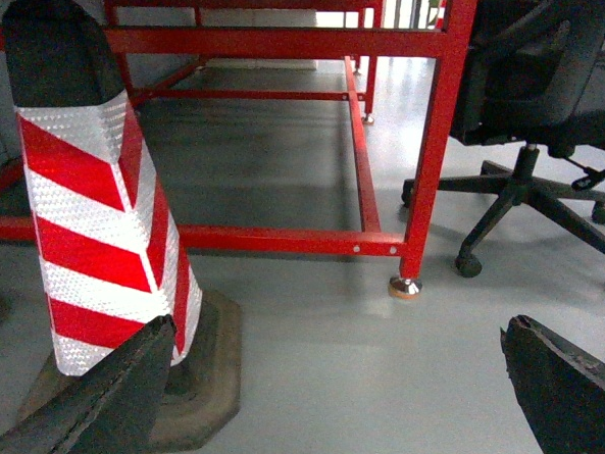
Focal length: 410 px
Q: Tell me how far into the scene the black office chair at [527, 104] sits, measured from the camera. [m]
A: 0.862 metres
Q: Farther one, the point at [347, 196] or the point at [490, 222]?
A: The point at [347, 196]
Q: Camera-to-point at [158, 280] range? [m]
A: 0.615 metres
Q: The point at [533, 15] or the point at [545, 201]: which one is farther away from the camera?
A: The point at [545, 201]
Q: Say how far the black office chair at [527, 104] is from the point at [347, 196]. [m]
A: 0.663 metres
Q: What is the distance between the camera and the point at [567, 284]? [m]
A: 1.023 metres
Q: Length of the straight line joining the point at [567, 284] and the point at [158, 280]? [m]
A: 0.973 metres
Q: What is the Euclidean distance between the point at [545, 201] and the point at [573, 122]? [m]
A: 0.319 metres
